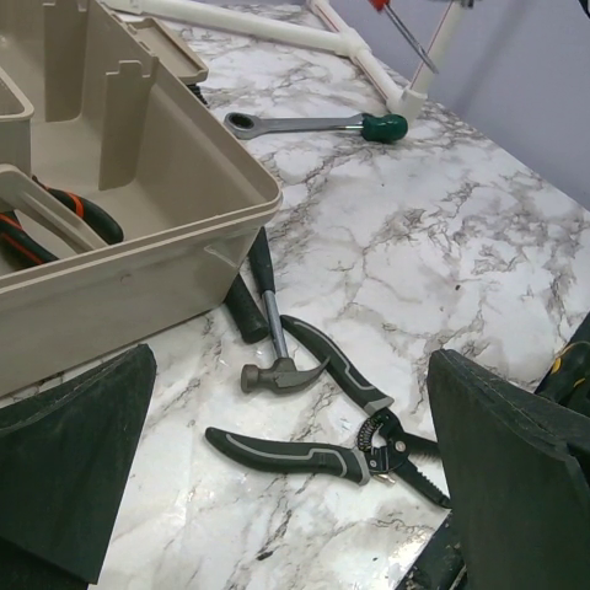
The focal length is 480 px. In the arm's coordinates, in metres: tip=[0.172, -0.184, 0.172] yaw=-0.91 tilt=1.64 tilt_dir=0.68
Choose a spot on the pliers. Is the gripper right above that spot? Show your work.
Pliers: pixel (354, 464)
Going straight down, the gripper lands at: (208, 531)
Gap right in the image ≈ 0.083 m
Gap up in the image ≈ 0.045 m
Image right, in the arm's axes = (cos(yaw), sin(yaw)) = (cos(-0.91), sin(-0.91)) = (0.614, -0.790)
Image up, in the arm's axes = (-sin(yaw), cos(yaw)) = (0.790, 0.614)
Move = gap right * image right + gap up * image up = 0.083 * (0.614, -0.790) + 0.045 * (0.790, 0.614) = (0.087, -0.038) m
Target = tip + move = (0.172, -0.184) + (0.087, -0.038) = (0.259, -0.222) m
Distance to move = sqrt(0.087^2 + (-0.038)^2) = 0.095 m
Lined up (within 0.02 m)? 0.095 >= 0.02, so no
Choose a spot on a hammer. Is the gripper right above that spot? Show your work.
Hammer: pixel (280, 377)
Going straight down, the gripper lands at: (208, 531)
Gap right in the image ≈ 0.031 m
Gap up in the image ≈ 0.096 m
Image right, in the arm's axes = (cos(yaw), sin(yaw)) = (cos(-0.91), sin(-0.91)) = (0.614, -0.790)
Image up, in the arm's axes = (-sin(yaw), cos(yaw)) = (0.790, 0.614)
Move = gap right * image right + gap up * image up = 0.031 * (0.614, -0.790) + 0.096 * (0.790, 0.614) = (0.095, 0.034) m
Target = tip + move = (0.172, -0.184) + (0.095, 0.034) = (0.267, -0.150) m
Distance to move = sqrt(0.095^2 + 0.034^2) = 0.101 m
Lined up (within 0.02 m)? 0.101 >= 0.02, so no
